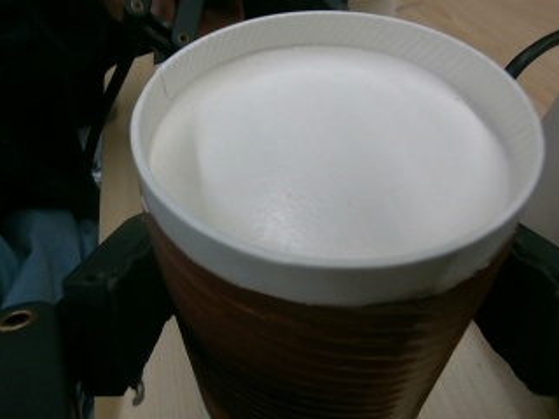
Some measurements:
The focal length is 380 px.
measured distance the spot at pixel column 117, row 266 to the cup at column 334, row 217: 4.2 cm.
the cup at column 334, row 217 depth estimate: 6.5 cm.
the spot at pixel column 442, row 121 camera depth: 7.7 cm.
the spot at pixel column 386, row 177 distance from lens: 7.0 cm.
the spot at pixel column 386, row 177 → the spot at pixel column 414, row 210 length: 0.8 cm.
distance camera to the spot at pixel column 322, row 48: 9.4 cm.
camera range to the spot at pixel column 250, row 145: 7.5 cm.
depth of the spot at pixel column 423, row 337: 6.0 cm.
